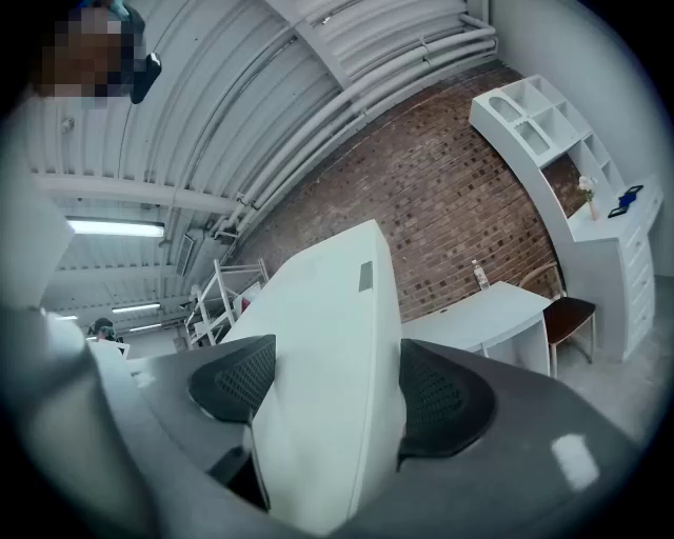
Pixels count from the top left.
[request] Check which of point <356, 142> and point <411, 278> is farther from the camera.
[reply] Point <356, 142>
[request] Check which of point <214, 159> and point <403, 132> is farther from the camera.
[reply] Point <214, 159>
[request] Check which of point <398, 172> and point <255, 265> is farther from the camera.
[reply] Point <255, 265>
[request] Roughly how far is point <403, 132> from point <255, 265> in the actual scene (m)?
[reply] Around 2.24 metres
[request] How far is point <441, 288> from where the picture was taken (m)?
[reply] Around 1.08 metres
